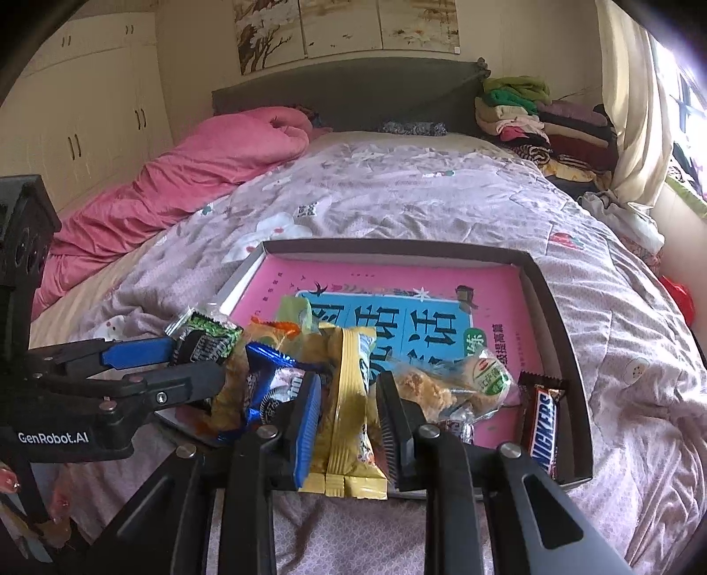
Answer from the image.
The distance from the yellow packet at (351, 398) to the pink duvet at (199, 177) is 718 mm.
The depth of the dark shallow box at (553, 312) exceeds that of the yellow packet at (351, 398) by 55 mm.
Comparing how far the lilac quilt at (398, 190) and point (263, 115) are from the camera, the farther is point (263, 115).
